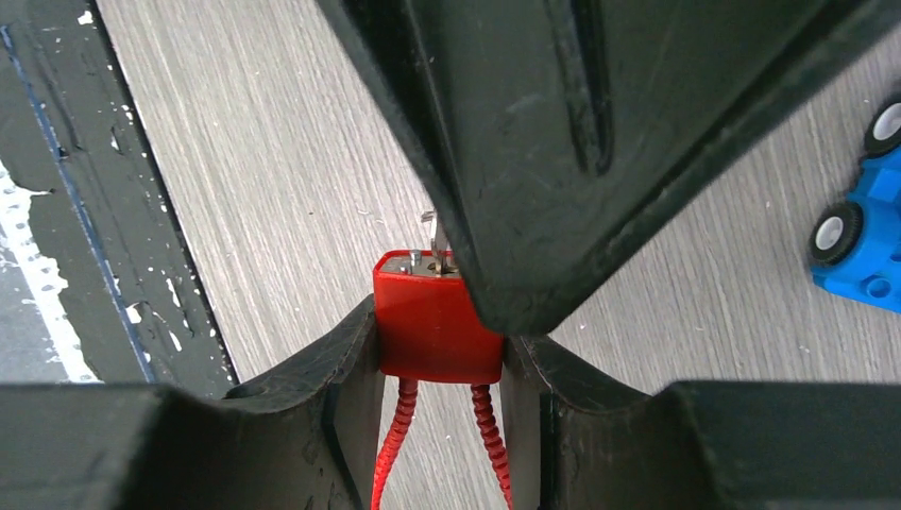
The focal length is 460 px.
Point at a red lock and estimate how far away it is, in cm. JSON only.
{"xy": [439, 347], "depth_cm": 11.6}
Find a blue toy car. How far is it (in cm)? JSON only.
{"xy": [855, 238], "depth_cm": 18.3}
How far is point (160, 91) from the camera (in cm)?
26.2
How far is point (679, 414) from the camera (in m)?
0.036
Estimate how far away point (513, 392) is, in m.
0.100
